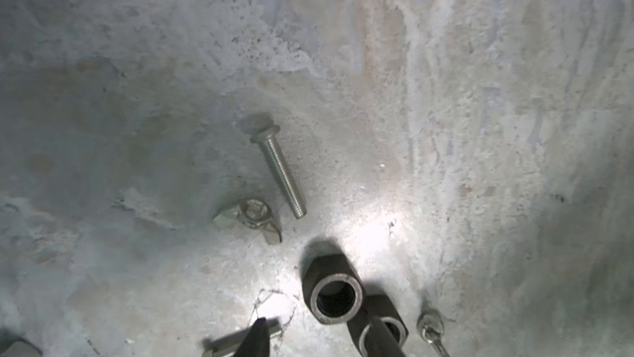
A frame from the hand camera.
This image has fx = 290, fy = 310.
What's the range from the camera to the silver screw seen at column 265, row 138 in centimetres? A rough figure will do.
11 centimeters
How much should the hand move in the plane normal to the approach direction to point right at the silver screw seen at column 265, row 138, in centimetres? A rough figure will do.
2 centimeters to the left, 5 centimeters up
